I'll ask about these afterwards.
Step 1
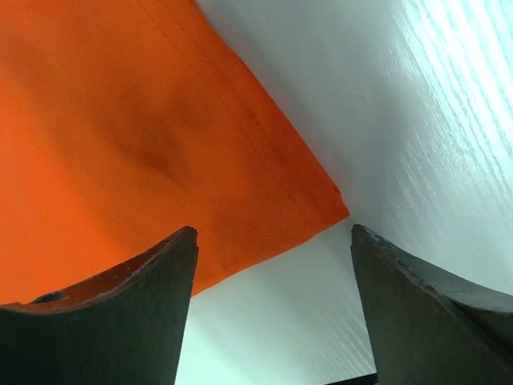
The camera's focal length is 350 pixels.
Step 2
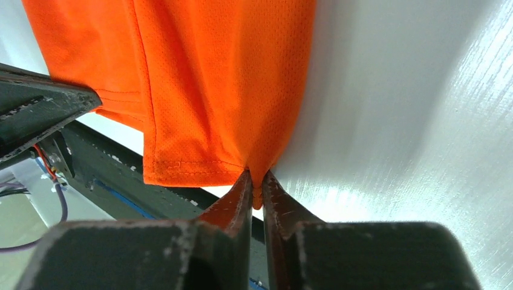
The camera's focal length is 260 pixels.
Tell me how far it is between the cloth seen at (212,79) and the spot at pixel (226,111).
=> 1.8 centimetres
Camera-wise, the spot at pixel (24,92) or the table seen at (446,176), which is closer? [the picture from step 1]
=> The table seen at (446,176)
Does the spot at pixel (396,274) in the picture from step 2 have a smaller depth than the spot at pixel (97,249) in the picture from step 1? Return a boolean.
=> True
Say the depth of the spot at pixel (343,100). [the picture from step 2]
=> 10.5 centimetres
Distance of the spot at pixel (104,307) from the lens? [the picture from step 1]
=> 7.2 centimetres
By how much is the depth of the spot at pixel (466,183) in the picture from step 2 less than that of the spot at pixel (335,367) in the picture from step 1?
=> 9.7 centimetres
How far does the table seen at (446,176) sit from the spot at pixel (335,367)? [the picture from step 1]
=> 12.6 centimetres
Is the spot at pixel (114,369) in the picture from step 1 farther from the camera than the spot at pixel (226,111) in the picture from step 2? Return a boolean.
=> False
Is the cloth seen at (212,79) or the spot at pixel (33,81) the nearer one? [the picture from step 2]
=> The cloth seen at (212,79)
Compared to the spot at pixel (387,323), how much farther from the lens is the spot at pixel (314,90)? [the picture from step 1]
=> 2.6 centimetres
